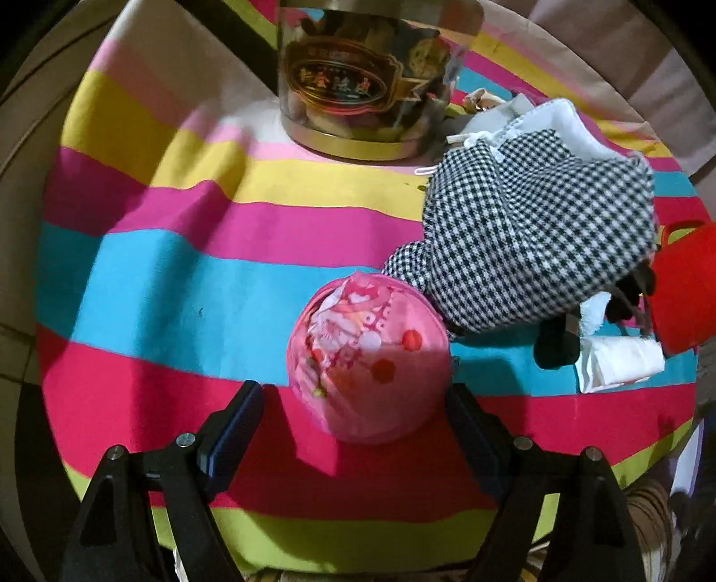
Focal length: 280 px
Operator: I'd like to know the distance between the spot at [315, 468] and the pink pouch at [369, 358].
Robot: Roughly 6.2 centimetres in a straight line.
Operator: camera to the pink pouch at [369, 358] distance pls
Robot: Looks like 10.1 centimetres.
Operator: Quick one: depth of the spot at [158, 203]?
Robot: It's roughly 12.9 centimetres from the lens.
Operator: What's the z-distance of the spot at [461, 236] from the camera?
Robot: I'd estimate 10.2 centimetres.
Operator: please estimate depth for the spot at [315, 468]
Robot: Roughly 11.2 centimetres from the viewpoint.
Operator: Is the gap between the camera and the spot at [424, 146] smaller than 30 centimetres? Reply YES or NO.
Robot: YES
